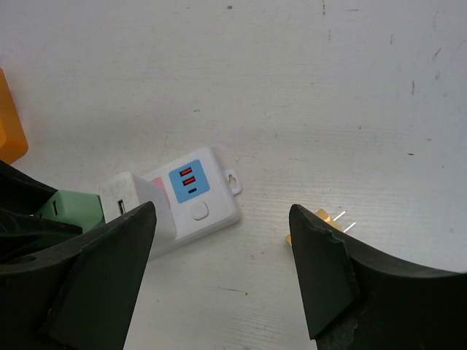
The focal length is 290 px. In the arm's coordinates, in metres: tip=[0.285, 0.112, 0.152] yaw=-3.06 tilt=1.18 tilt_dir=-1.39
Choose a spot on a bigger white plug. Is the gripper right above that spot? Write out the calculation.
Bigger white plug: pixel (125, 191)
Where the gripper would land: (259, 234)
Gap right in the picture ≈ -0.092 m
Gap up in the picture ≈ 0.027 m
Picture right, in the arm's axes = (cos(yaw), sin(yaw)) = (cos(-3.06), sin(-3.06)) = (-0.997, -0.082)
Picture up, in the arm's axes = (-sin(yaw), cos(yaw)) = (0.082, -0.997)
Move = gap right · picture right + gap up · picture up = -0.092 · (-0.997, -0.082) + 0.027 · (0.082, -0.997) = (0.094, -0.019) m
Target = tip + move = (0.285, 0.112) + (0.094, -0.019) = (0.379, 0.093) m
Length of the move = √(0.094² + (-0.019)²) = 0.096 m
Lined up (within 0.02 m)? 0.096 ≥ 0.02, so no
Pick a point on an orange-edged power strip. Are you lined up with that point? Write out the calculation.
Orange-edged power strip: pixel (13, 144)
Where the gripper would land: (259, 234)
Gap right in the picture ≈ -0.298 m
Gap up in the picture ≈ 0.111 m
Picture right, in the arm's axes = (cos(yaw), sin(yaw)) = (cos(-3.06), sin(-3.06)) = (-0.997, -0.082)
Picture up, in the arm's axes = (-sin(yaw), cos(yaw)) = (0.082, -0.997)
Move = gap right · picture right + gap up · picture up = -0.298 · (-0.997, -0.082) + 0.111 · (0.082, -0.997) = (0.306, -0.086) m
Target = tip + move = (0.285, 0.112) + (0.306, -0.086) = (0.591, 0.026) m
Length of the move = √(0.306² + (-0.086)²) = 0.318 m
Lined up (within 0.02 m)? 0.318 ≥ 0.02, so no
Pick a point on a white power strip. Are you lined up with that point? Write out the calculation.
White power strip: pixel (200, 189)
Where the gripper would land: (259, 234)
Gap right in the picture ≈ -0.050 m
Gap up in the picture ≈ 0.039 m
Picture right, in the arm's axes = (cos(yaw), sin(yaw)) = (cos(-3.06), sin(-3.06)) = (-0.997, -0.082)
Picture up, in the arm's axes = (-sin(yaw), cos(yaw)) = (0.082, -0.997)
Move = gap right · picture right + gap up · picture up = -0.050 · (-0.997, -0.082) + 0.039 · (0.082, -0.997) = (0.053, -0.035) m
Target = tip + move = (0.285, 0.112) + (0.053, -0.035) = (0.338, 0.077) m
Length of the move = √(0.053² + (-0.035)²) = 0.064 m
Lined up (within 0.02 m)? 0.064 ≥ 0.02, so no
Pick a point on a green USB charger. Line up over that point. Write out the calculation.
Green USB charger: pixel (74, 208)
Where the gripper would land: (259, 234)
Gap right in the picture ≈ -0.130 m
Gap up in the picture ≈ 0.014 m
Picture right, in the arm's axes = (cos(yaw), sin(yaw)) = (cos(-3.06), sin(-3.06)) = (-0.997, -0.082)
Picture up, in the arm's axes = (-sin(yaw), cos(yaw)) = (0.082, -0.997)
Move = gap right · picture right + gap up · picture up = -0.130 · (-0.997, -0.082) + 0.014 · (0.082, -0.997) = (0.131, -0.003) m
Target = tip + move = (0.285, 0.112) + (0.131, -0.003) = (0.416, 0.109) m
Length of the move = √(0.131² + (-0.003)²) = 0.131 m
Already lined up (within 0.02 m)? 0.131 ≥ 0.02, so no
